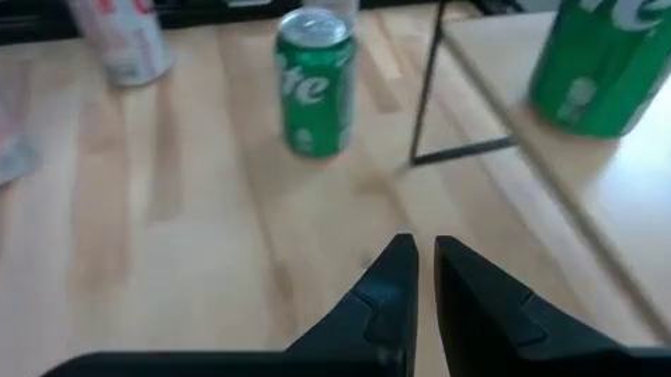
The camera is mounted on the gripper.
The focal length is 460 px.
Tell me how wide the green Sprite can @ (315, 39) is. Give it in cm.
The green Sprite can @ (315, 39): about 5.8 cm.
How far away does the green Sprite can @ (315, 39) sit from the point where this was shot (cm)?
It's about 34.3 cm away.
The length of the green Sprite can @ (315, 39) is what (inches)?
Approximately 4.9 in.
